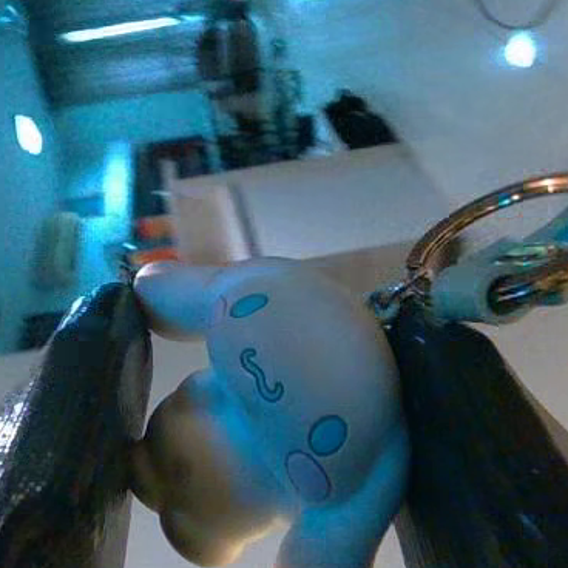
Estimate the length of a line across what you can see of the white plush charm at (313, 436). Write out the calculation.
True span ≈ 3.4 cm
Endpoints: (145, 436), (406, 436)
Span in the image = 406 − 145 = 261 px
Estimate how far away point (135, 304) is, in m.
0.093
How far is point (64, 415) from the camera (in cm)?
6.6
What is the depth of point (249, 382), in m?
0.077
